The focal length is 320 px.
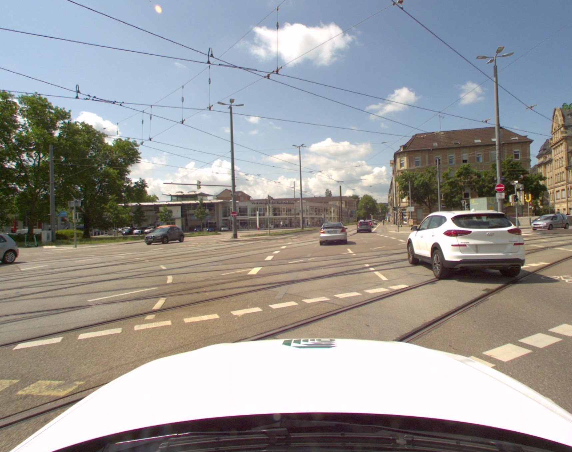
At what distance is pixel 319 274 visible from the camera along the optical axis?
28.8 feet

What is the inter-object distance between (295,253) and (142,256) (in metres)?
8.27

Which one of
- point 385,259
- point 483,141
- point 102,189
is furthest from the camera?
point 483,141

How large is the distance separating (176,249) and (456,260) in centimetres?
1818

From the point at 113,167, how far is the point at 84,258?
48.1 m

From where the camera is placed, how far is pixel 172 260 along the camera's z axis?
45.5ft

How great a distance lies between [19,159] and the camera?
44547 mm

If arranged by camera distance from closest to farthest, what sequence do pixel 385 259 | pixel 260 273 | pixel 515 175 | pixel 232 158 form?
1. pixel 260 273
2. pixel 385 259
3. pixel 232 158
4. pixel 515 175

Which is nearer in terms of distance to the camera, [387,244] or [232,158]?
[387,244]

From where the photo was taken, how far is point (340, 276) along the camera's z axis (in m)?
8.31

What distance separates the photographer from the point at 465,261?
6637 millimetres

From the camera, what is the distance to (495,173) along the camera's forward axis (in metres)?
52.8

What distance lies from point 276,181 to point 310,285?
26.6 meters

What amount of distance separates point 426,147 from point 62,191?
2494 inches

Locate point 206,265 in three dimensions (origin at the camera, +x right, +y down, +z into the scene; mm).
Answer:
(-2823, 1393, 11869)

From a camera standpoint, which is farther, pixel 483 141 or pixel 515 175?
pixel 483 141

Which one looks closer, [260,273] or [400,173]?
[260,273]

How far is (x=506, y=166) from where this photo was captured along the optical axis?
5139 cm

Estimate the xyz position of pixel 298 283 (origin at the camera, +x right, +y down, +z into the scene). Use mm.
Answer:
(313, 1322, 7560)

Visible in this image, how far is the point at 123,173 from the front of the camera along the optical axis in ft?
184

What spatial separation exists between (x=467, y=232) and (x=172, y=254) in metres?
14.4

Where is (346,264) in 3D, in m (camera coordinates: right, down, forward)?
(1.98, 1.25, 10.43)

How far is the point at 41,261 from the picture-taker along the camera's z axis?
16.1 m
